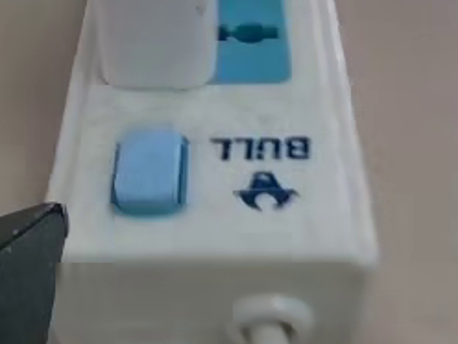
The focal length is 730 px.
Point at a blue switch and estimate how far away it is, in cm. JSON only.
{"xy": [144, 171], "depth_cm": 12.5}
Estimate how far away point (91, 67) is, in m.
0.15
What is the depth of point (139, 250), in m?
0.12
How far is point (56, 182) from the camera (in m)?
0.13
